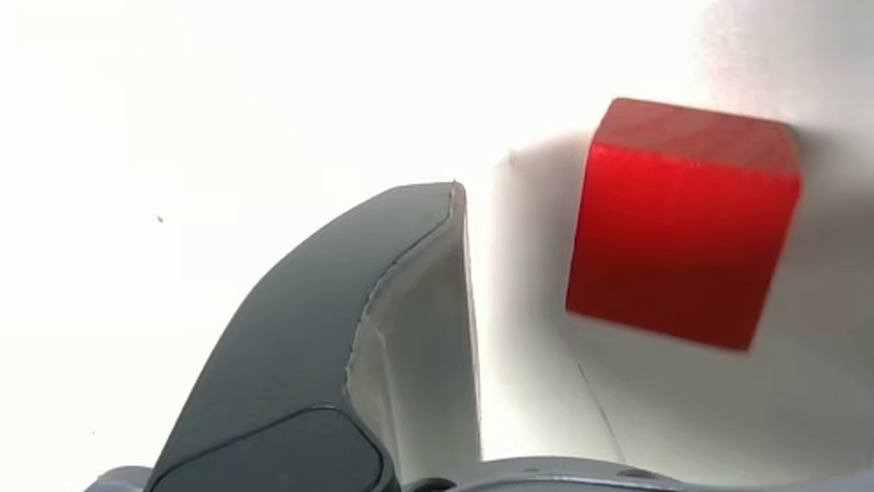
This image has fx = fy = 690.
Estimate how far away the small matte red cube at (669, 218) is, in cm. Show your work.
Physical span ≈ 3.8 cm
Edge pixels: (582, 201), (783, 241)
Span in pixels = √((783 - 582)² + (241 - 201)²) = 205 px
Depth = focal length × physical span / span in pixels = 690 × 3.8 / 205 = 12.8 cm
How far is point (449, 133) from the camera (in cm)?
18.8
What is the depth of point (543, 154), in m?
0.181
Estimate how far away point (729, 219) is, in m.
0.130
